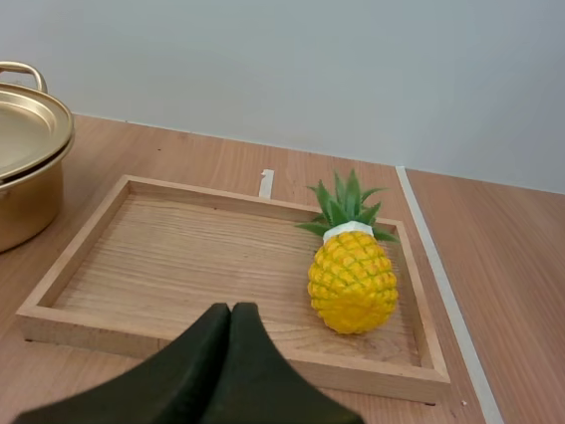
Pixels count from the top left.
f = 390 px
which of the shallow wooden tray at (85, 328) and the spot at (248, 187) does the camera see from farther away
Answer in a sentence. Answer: Ranking the shallow wooden tray at (85, 328) and the spot at (248, 187) by depth, the farther comes out as the spot at (248, 187).
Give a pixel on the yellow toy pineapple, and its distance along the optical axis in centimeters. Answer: (353, 281), 23.5 centimeters
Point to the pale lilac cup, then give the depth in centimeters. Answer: I'd need a view that shows the pale lilac cup, and this one doesn't.
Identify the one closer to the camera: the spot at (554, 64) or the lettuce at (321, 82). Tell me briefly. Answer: I can't find the lettuce in this picture.
